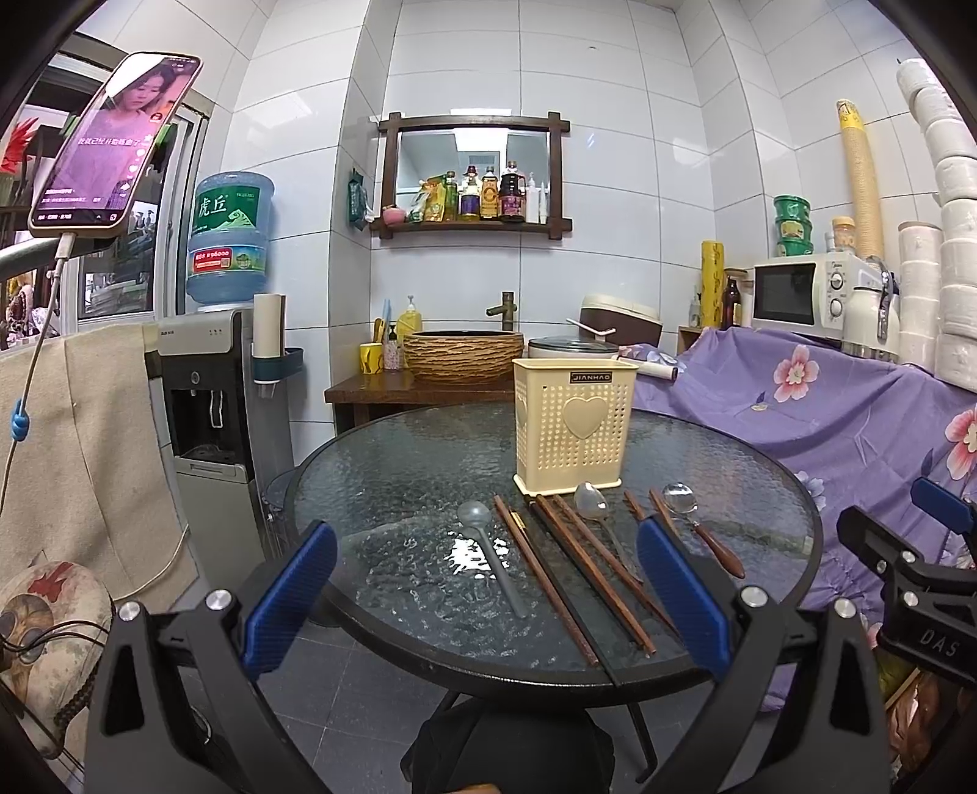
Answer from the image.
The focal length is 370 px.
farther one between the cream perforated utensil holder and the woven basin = woven basin
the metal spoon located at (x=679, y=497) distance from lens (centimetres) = 38.9
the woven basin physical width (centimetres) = 15.0
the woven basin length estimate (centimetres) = 35.1
